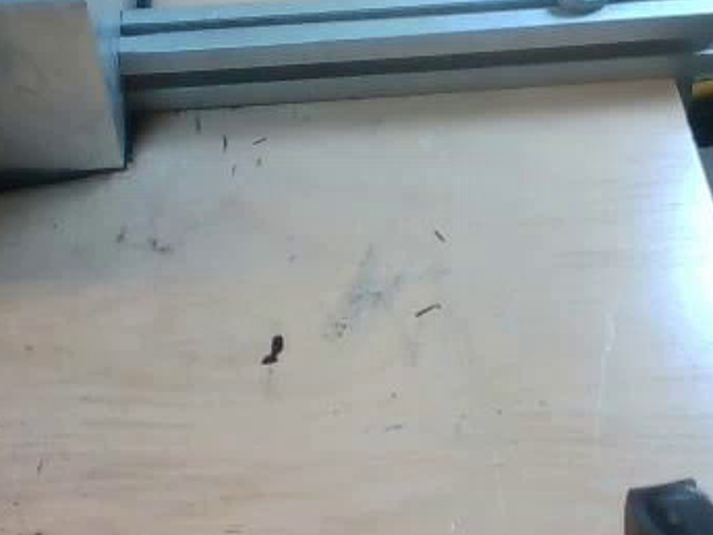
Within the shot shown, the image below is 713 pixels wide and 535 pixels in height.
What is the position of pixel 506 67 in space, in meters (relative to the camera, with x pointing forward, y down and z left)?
(0.515, -0.080, -0.060)

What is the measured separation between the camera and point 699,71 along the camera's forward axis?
1.718ft

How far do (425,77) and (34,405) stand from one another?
0.680ft

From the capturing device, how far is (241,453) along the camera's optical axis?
401 millimetres

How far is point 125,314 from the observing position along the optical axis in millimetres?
444

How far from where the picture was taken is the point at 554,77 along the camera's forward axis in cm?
51.9

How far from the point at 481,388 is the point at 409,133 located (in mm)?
131

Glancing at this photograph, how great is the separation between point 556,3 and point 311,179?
0.396 ft

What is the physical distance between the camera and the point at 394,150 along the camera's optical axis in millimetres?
499

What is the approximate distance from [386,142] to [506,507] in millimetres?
174

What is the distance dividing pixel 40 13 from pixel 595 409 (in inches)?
9.07

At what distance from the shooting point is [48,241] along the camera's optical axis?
47.1 cm

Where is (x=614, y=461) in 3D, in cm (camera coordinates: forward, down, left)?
(39.5, 6.0, -8.0)

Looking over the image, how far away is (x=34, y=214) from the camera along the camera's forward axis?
1.577 ft

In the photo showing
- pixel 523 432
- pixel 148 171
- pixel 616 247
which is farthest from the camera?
pixel 148 171

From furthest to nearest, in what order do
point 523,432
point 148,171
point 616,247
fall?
point 148,171, point 616,247, point 523,432

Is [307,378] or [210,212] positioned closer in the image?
[307,378]

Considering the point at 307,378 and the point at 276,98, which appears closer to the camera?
the point at 307,378

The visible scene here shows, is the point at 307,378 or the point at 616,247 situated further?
the point at 616,247

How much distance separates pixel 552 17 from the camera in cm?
50.5

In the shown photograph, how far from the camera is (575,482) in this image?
390 mm

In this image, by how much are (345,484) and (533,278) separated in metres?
0.108

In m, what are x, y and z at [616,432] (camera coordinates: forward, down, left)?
(0.403, 0.052, -0.082)
